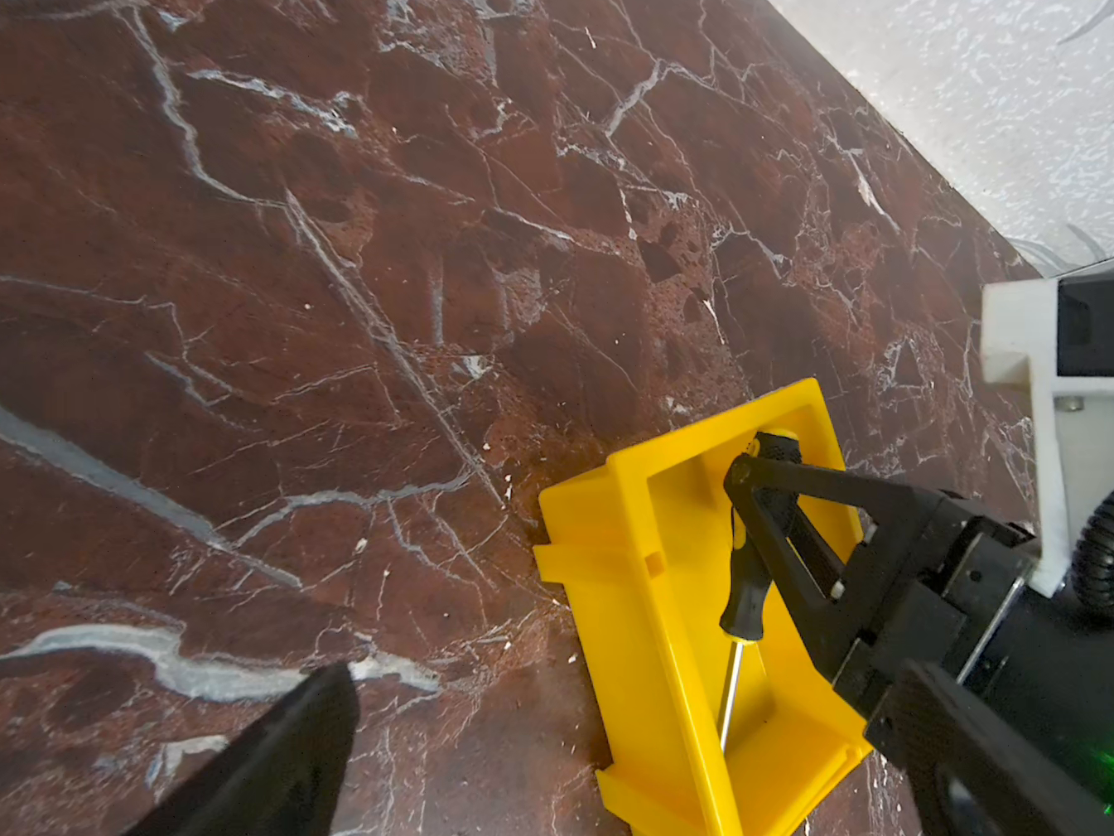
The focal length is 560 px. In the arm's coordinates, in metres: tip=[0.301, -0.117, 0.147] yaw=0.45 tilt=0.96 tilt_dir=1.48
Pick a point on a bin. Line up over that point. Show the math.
Bin: at (658, 663)
Where the gripper would land: (390, 637)
Offset right in the image: about 0.073 m
Offset up in the image: about -0.008 m
Image right, in the arm's axes = (cos(yaw), sin(yaw)) = (cos(0.45), sin(0.45)) = (0.900, 0.435)
Image up, in the arm's axes = (-sin(yaw), cos(yaw)) = (-0.435, 0.900)
Move = offset right * image right + offset up * image up = 0.073 * (0.900, 0.435) + (-0.008) * (-0.435, 0.900) = (0.069, 0.025) m
New position = tip + move = (0.301, -0.117) + (0.069, 0.025) = (0.370, -0.092) m
Distance to move = sqrt(0.069^2 + 0.025^2) = 0.073 m
Lined up before moving (within 0.02 m)? 0.073 >= 0.02, so no
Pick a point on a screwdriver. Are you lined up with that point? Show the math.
Screwdriver: at (745, 590)
Where the gripper would land: (390, 637)
Offset right in the image: about 0.128 m
Offset up in the image: about 0.012 m
Image right, in the arm's axes = (cos(yaw), sin(yaw)) = (cos(0.45), sin(0.45)) = (0.900, 0.435)
Image up, in the arm's axes = (-sin(yaw), cos(yaw)) = (-0.435, 0.900)
Move = offset right * image right + offset up * image up = 0.128 * (0.900, 0.435) + 0.012 * (-0.435, 0.900) = (0.110, 0.066) m
New position = tip + move = (0.301, -0.117) + (0.110, 0.066) = (0.411, -0.051) m
Distance to move = sqrt(0.110^2 + 0.066^2) = 0.128 m
Lined up (within 0.02 m)? 0.128 >= 0.02, so no
